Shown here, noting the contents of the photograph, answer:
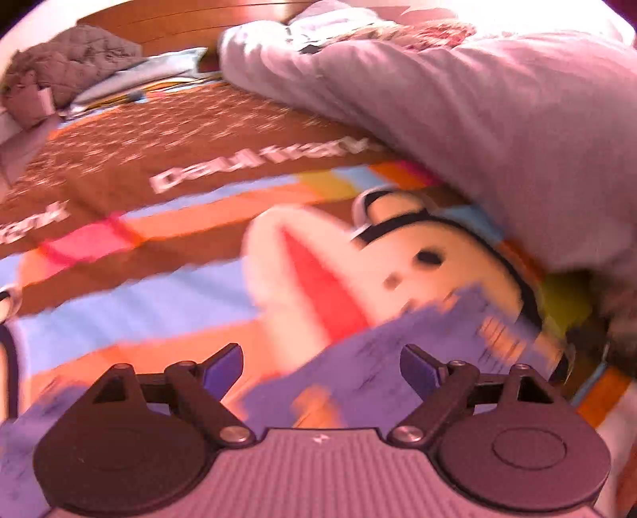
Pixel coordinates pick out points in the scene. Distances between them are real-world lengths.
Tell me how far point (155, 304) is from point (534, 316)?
40.2 centimetres

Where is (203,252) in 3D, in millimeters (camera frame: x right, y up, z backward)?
(-129, 26, -303)

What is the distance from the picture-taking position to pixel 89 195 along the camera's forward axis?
37.1 centimetres

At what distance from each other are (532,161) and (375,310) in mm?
247

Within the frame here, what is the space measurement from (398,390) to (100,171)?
24.23 inches

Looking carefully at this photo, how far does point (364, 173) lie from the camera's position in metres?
0.446

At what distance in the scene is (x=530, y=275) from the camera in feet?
1.030

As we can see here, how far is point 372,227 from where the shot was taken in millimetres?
355

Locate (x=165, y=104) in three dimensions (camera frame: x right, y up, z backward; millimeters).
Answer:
(-513, 565, -747)

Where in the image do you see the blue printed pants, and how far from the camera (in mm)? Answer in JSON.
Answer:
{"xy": [378, 365], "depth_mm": 214}

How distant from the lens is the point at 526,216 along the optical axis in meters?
0.293

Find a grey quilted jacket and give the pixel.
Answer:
(68, 60)

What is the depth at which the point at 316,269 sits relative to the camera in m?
0.300

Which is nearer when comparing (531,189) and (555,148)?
(555,148)

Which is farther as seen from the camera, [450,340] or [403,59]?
[403,59]

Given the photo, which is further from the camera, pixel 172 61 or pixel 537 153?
pixel 172 61

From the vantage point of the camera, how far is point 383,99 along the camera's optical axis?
447mm

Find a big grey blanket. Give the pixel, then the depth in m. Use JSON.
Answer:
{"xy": [478, 120], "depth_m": 0.294}

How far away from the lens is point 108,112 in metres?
0.765

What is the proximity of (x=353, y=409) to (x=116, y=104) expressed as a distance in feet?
4.390
